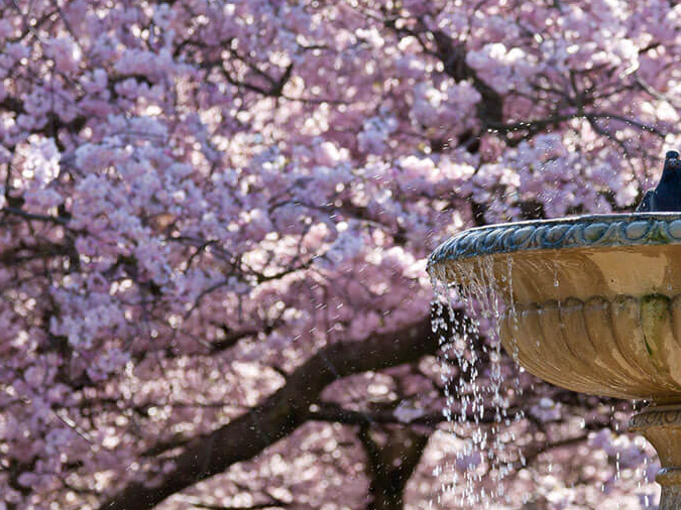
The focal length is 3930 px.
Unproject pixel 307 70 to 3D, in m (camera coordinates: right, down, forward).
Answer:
(-0.18, -0.98, 20.76)

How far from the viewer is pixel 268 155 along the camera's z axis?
1935 centimetres

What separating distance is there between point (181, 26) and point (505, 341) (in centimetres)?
1057

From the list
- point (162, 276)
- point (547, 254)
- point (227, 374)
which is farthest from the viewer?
point (227, 374)

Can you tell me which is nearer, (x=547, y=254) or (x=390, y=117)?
(x=547, y=254)

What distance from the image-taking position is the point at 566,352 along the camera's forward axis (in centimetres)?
969

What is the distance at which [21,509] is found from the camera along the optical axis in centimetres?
1938

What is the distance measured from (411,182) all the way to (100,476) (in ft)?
13.3

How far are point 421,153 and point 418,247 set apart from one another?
81 centimetres

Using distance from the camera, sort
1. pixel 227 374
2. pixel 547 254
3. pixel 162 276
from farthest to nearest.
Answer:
pixel 227 374 > pixel 162 276 > pixel 547 254

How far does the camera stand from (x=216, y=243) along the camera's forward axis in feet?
61.3

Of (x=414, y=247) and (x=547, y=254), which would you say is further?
(x=414, y=247)

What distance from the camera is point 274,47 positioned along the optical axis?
20375 millimetres

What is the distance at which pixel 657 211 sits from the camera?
965cm

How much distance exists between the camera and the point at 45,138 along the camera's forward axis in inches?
732

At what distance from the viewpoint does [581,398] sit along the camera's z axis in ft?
68.0

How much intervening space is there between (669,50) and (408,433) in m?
2.48

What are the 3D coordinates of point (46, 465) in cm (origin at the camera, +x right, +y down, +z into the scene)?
(-144, 103, 1924)

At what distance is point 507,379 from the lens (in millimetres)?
20048

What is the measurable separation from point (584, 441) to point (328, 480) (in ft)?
8.44

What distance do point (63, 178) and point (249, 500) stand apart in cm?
635

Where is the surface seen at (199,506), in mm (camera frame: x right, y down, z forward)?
(-807, 1438, 22448)

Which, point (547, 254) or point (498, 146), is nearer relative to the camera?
point (547, 254)
